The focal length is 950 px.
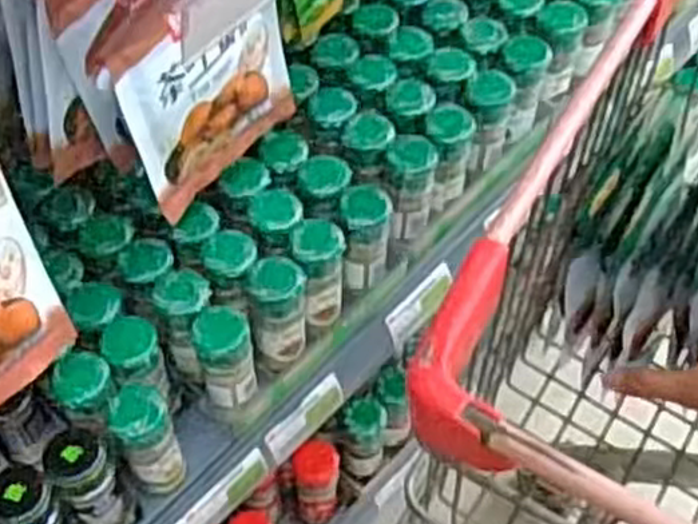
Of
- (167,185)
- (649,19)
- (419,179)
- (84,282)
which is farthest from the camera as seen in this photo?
(419,179)

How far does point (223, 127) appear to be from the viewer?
635 millimetres

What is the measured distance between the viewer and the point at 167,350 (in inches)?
27.07

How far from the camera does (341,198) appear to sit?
0.73 meters

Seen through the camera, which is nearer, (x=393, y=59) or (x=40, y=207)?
(x=40, y=207)

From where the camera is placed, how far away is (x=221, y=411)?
70.1 centimetres

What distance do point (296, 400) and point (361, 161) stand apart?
7.80 inches

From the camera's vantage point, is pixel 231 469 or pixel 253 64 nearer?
pixel 253 64

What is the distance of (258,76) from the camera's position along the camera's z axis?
0.64m

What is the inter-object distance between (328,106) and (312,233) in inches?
4.94

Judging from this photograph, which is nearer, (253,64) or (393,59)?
(253,64)

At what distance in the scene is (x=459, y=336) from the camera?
389 mm

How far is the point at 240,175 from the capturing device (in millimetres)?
731

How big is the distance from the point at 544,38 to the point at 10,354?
519 mm

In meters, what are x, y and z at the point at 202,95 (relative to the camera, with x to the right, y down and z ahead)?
(-0.091, -0.103, 0.591)

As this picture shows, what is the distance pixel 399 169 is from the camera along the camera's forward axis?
73.9 centimetres

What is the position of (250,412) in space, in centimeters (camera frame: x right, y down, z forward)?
(-7.5, 11.5, 71.8)

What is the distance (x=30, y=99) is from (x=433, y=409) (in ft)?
1.18

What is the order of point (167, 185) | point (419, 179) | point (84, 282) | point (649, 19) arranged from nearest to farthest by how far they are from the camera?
point (649, 19), point (167, 185), point (84, 282), point (419, 179)

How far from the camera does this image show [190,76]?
572mm

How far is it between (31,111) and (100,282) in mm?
139

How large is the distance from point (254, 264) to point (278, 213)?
53mm

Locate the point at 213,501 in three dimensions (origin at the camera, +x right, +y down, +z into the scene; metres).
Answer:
(-0.104, 0.183, 0.713)
